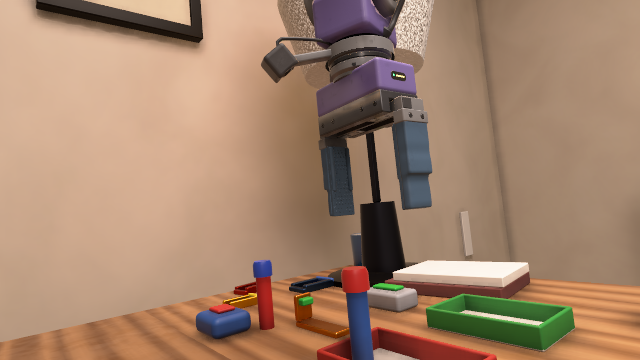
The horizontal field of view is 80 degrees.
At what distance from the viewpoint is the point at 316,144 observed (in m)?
1.258

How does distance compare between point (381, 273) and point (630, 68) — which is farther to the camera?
point (630, 68)

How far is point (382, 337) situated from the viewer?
422 mm

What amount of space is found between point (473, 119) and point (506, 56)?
39.0 centimetres

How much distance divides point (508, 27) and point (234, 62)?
1.558 m

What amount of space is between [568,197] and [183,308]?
5.778 feet

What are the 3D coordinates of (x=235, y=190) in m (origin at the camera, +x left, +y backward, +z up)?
(0.235, -1.056, -0.029)

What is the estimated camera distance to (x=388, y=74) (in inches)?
13.15

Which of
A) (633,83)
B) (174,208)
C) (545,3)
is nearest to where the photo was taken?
(174,208)

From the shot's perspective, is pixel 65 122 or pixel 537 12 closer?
pixel 65 122

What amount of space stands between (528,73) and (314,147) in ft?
4.279

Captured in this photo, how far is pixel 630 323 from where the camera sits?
440 mm

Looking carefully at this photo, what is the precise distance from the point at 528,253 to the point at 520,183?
1.159 feet

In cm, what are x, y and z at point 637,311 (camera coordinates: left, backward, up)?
(-40.0, -47.9, -16.6)

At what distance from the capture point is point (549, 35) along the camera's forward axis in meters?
1.814

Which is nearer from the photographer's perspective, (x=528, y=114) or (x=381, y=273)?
(x=381, y=273)

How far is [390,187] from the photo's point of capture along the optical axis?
1463 millimetres

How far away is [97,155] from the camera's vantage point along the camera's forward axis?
85.5 centimetres

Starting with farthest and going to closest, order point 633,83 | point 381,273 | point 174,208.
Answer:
point 633,83 > point 174,208 > point 381,273

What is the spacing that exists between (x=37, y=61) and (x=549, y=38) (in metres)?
2.017

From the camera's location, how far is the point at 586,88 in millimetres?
1702

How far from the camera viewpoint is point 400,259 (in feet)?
2.743

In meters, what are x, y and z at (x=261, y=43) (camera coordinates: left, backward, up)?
(0.180, -1.171, 0.420)
